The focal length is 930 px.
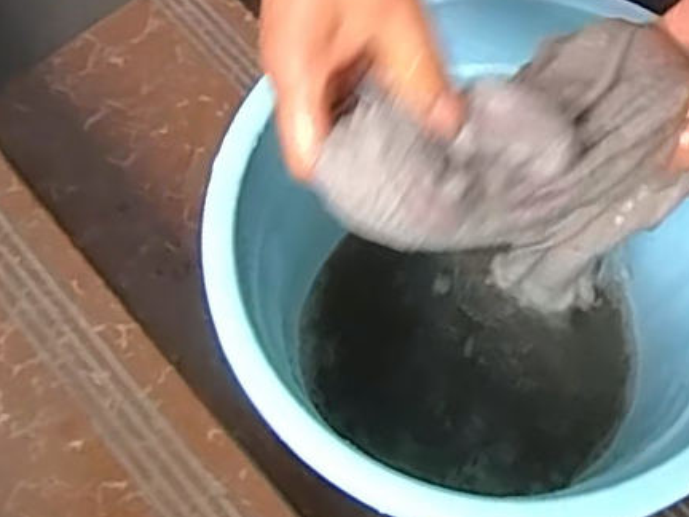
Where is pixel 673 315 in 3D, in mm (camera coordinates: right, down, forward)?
(214, 37, 606)

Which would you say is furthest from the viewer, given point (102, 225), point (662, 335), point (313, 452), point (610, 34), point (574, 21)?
point (102, 225)

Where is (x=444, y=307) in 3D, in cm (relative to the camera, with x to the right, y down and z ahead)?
(7.4, 3.6, 69.0)

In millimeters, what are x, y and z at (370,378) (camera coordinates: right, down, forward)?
(19, 87, 675)

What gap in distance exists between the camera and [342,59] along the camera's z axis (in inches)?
13.73

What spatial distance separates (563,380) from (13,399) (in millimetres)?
385

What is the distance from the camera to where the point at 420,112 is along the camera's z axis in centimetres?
34.8

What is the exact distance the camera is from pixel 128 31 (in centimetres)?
88.2

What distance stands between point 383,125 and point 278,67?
0.045m

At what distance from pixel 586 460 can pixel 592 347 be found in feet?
0.286

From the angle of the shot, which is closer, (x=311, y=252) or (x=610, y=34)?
(x=610, y=34)

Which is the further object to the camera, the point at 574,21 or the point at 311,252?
the point at 311,252

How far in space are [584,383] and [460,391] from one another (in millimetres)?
93

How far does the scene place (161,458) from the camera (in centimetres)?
61.0

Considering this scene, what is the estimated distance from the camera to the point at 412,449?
652 mm

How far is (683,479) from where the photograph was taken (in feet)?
1.467

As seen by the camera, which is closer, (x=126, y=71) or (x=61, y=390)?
(x=61, y=390)

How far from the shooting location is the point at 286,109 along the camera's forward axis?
1.156 ft

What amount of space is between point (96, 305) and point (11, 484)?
130mm

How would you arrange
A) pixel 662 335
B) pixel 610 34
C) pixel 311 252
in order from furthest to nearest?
pixel 311 252 > pixel 662 335 > pixel 610 34

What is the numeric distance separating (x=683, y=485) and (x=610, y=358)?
0.249m

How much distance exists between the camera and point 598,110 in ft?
1.294

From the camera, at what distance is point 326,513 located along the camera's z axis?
0.717 meters
